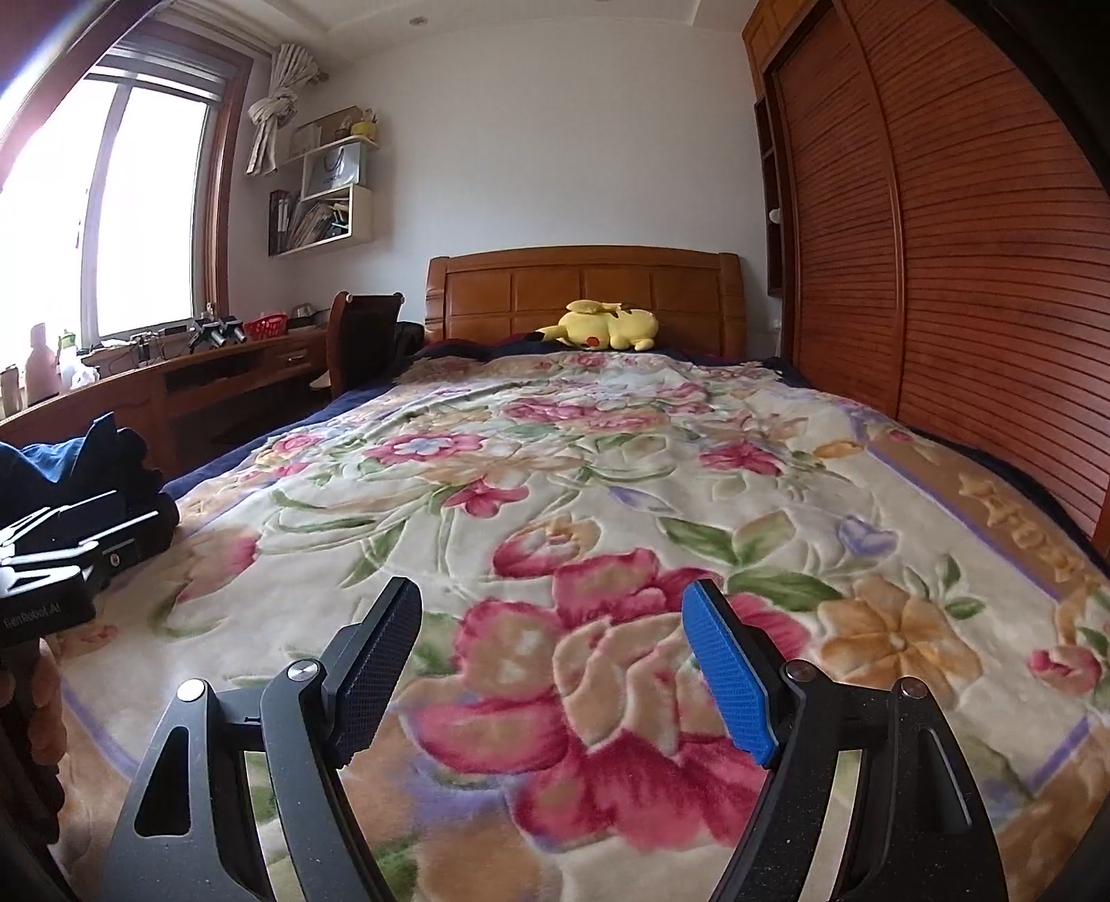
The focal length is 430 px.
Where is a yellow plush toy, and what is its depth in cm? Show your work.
Pixel: (595, 324)
Edge pixels: (559, 320), (656, 332)
Apparent size = √((656 − 559)² + (332 − 320)²) = 98 px
Actual size ≈ 37.3 cm
Depth = focal length × actual size ÷ apparent size = 430 × 37.3 ÷ 98 = 163.7 cm
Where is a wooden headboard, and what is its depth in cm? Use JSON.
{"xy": [494, 295], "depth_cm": 176.5}
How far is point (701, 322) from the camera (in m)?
1.673
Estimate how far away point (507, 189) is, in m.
1.678
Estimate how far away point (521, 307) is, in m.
1.759
